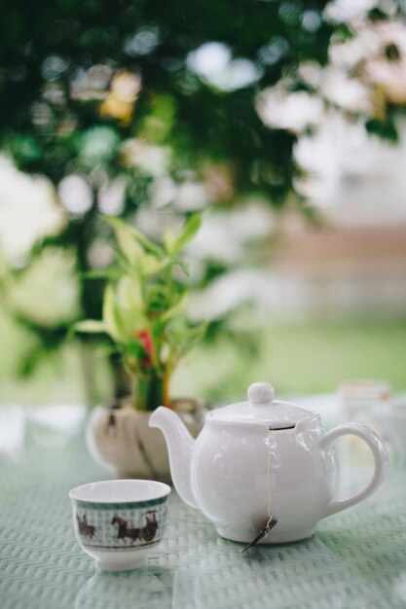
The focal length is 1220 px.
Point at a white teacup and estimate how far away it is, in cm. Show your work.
Pixel: (120, 520)
Opposite edges: (79, 542), (169, 492)
Size in pixels = sqrt((169 - 79)^2 + (542 - 492)^2) = 103 px
Real size ≈ 7.8 cm
Distance from the camera = focal length * real size / size in pixels = 1220 * 7.8 / 103 = 92.4 cm
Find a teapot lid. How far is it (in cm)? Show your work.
Pixel: (262, 410)
Opposite edges: (211, 411), (313, 412)
Size in pixels = sqrt((313 - 211)^2 + (412 - 411)^2) = 102 px
Real size ≈ 8.2 cm
Distance from the camera = focal length * real size / size in pixels = 1220 * 8.2 / 102 = 98.1 cm
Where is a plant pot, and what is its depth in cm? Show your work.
Pixel: (136, 439)
Opposite edges: (88, 447), (203, 425)
Size in pixels = sqrt((203 - 88)^2 + (447 - 425)^2) = 117 px
Real size ≈ 11.1 cm
Distance from the camera = focal length * real size / size in pixels = 1220 * 11.1 / 117 = 115.7 cm
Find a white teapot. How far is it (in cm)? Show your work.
Pixel: (263, 466)
Opposite edges: (169, 456), (382, 480)
Size in pixels = sqrt((382 - 169)^2 + (480 - 456)^2) = 214 px
Real size ≈ 16.8 cm
Distance from the camera = focal length * real size / size in pixels = 1220 * 16.8 / 214 = 95.8 cm
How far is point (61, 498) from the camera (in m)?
1.131
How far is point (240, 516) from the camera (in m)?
0.951
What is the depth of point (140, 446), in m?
1.149
